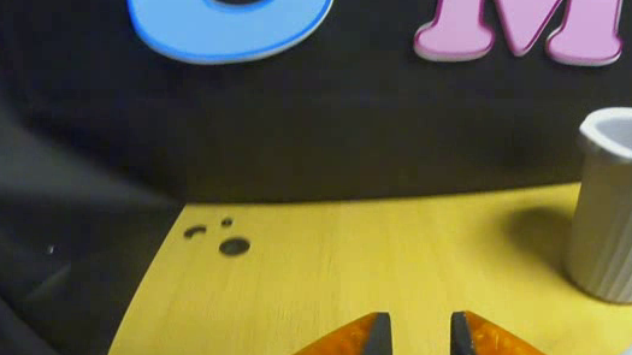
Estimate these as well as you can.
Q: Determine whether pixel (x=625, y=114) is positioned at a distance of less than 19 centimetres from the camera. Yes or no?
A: no
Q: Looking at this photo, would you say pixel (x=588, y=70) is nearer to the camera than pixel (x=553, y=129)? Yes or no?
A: yes
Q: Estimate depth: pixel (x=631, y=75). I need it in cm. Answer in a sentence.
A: In this image, the depth of pixel (x=631, y=75) is roughly 37.8 centimetres.
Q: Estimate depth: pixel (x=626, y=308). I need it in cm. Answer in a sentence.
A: The image puts pixel (x=626, y=308) at a depth of 34.6 centimetres.
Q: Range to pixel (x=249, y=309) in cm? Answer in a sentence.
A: The estimated depth of pixel (x=249, y=309) from the camera is 45.9 centimetres.
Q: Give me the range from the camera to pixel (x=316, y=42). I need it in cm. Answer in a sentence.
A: The z-distance from the camera to pixel (x=316, y=42) is 40.5 centimetres.
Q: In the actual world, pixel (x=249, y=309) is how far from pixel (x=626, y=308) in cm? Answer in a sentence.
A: Pixel (x=249, y=309) and pixel (x=626, y=308) sit about 47.9 centimetres from each other.
